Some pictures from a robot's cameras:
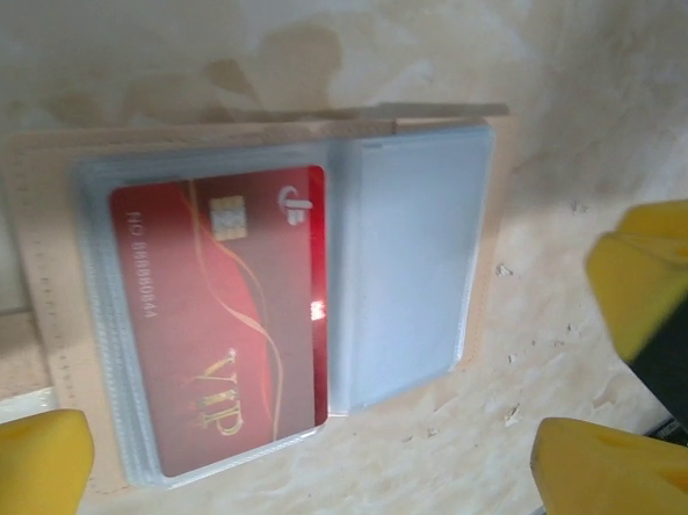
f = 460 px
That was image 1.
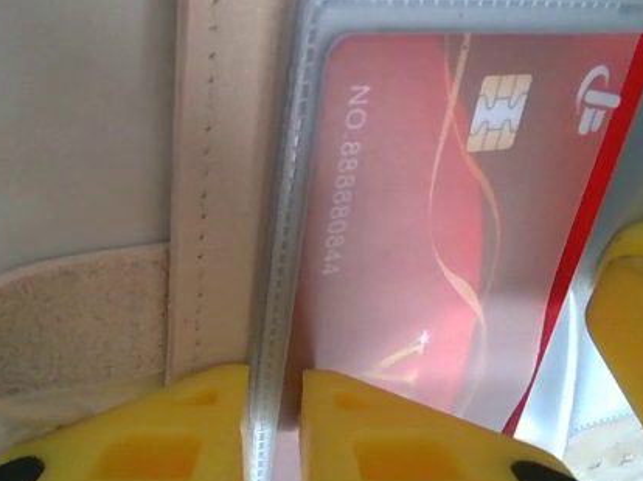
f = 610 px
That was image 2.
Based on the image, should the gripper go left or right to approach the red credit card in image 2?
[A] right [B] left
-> A
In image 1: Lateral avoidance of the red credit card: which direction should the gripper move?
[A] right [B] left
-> A
